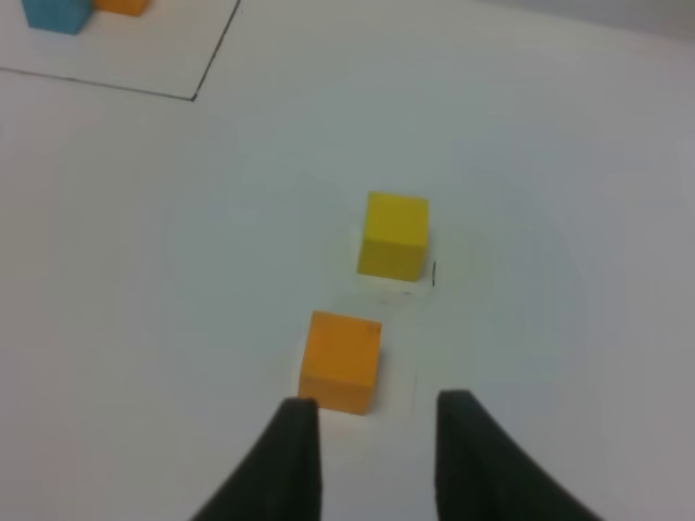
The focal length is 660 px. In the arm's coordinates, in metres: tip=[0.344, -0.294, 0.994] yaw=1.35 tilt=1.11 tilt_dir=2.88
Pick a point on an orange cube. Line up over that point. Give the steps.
Orange cube: pixel (342, 361)
Where the gripper would land: below the picture
Gap right in the picture ≈ 0.016 m
Gap up in the picture ≈ 0.134 m
Picture right, in the arm's axes = (cos(yaw), sin(yaw)) = (cos(1.35), sin(1.35)) = (0.219, 0.976)
Picture up, in the arm's axes = (-sin(yaw), cos(yaw)) = (-0.976, 0.219)
Move = gap right × picture right + gap up × picture up = 0.016 × (0.219, 0.976) + 0.134 × (-0.976, 0.219) = (-0.127, 0.045) m
Goal = tip + move = (0.344, -0.294) + (-0.127, 0.045) = (0.217, -0.249) m
Distance to move = √((-0.127)² + 0.045²) = 0.135 m
Lined up before the move (within 0.02 m)? 0.135 ≥ 0.02, so no
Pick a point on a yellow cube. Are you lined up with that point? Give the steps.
Yellow cube: pixel (393, 234)
Where the gripper would land: below the picture
Gap right in the picture ≈ 0.049 m
Gap up in the picture ≈ 0.224 m
Picture right, in the arm's axes = (cos(yaw), sin(yaw)) = (cos(1.35), sin(1.35)) = (0.219, 0.976)
Picture up, in the arm's axes = (-sin(yaw), cos(yaw)) = (-0.976, 0.219)
Move = gap right × picture right + gap up × picture up = 0.049 × (0.219, 0.976) + 0.224 × (-0.976, 0.219) = (-0.208, 0.097) m
Goal = tip + move = (0.344, -0.294) + (-0.208, 0.097) = (0.136, -0.197) m
Distance to move = √((-0.208)² + 0.097²) = 0.230 m
Lined up (within 0.02 m)? 0.230 ≥ 0.02, so no
